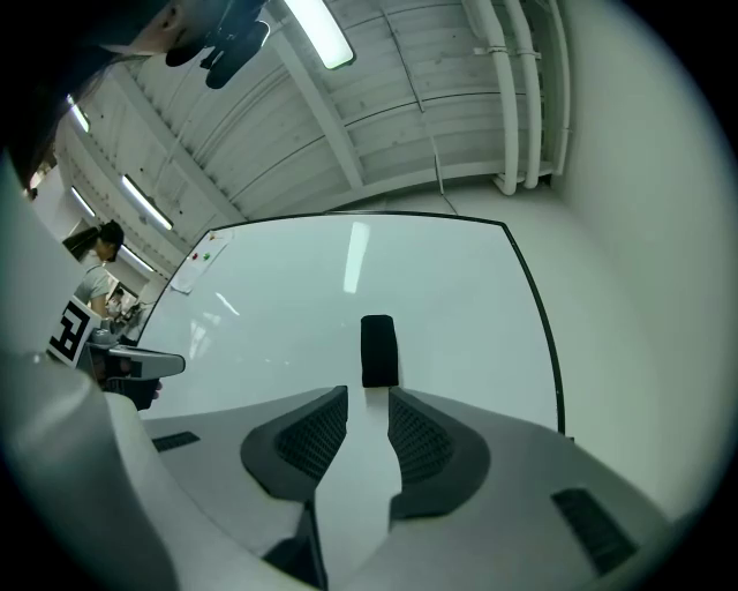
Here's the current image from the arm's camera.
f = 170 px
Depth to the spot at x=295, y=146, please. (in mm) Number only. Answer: 1170
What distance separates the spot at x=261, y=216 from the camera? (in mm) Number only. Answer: 1840
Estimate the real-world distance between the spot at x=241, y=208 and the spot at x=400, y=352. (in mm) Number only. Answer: 2539
